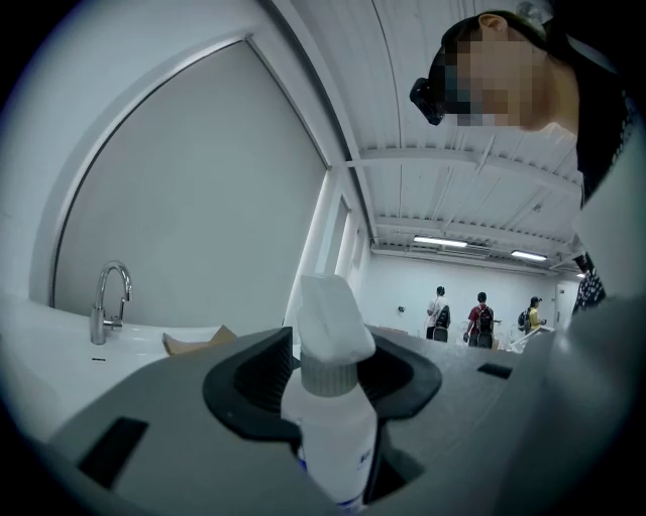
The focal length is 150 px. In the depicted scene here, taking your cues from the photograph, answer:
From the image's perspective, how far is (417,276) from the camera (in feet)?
11.744

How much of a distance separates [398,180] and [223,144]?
2207 mm

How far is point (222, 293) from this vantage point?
0.786 metres

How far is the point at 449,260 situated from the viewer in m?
3.131

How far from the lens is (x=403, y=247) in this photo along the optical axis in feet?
12.437

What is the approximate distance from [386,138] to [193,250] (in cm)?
205.9

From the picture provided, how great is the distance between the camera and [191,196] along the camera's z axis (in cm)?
55.2

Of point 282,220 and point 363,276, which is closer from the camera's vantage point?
point 282,220

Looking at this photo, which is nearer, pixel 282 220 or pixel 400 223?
pixel 282 220

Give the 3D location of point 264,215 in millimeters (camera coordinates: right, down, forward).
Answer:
(-407, -287, 1003)

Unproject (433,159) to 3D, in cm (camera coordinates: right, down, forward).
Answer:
(119.1, -104.7, 126.6)

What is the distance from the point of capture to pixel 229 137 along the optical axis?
636 mm

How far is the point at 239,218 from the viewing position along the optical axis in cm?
82.8

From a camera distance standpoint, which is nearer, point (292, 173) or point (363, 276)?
point (292, 173)

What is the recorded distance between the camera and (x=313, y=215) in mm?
1590

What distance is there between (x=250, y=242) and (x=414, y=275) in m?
3.958

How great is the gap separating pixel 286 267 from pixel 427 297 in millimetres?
3742
